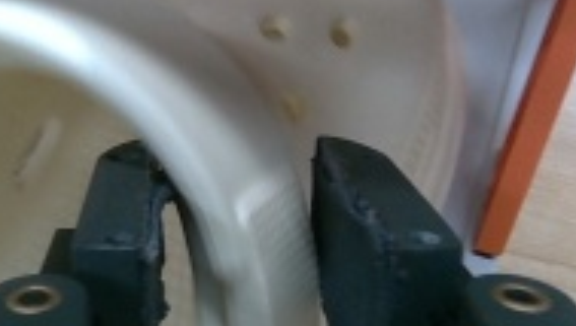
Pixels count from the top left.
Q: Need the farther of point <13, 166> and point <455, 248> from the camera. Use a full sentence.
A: Out of point <13, 166> and point <455, 248>, the one further from the camera is point <13, 166>.
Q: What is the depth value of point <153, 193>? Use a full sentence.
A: From the look of it, point <153, 193> is 84 mm from the camera.
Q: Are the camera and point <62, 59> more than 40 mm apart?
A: yes
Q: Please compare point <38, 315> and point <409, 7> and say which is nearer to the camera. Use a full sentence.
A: From the camera's viewpoint, the closer of point <38, 315> and point <409, 7> is point <38, 315>.
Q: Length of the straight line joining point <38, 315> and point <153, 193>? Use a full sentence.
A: The vector from point <38, 315> to point <153, 193> has a length of 24 mm.
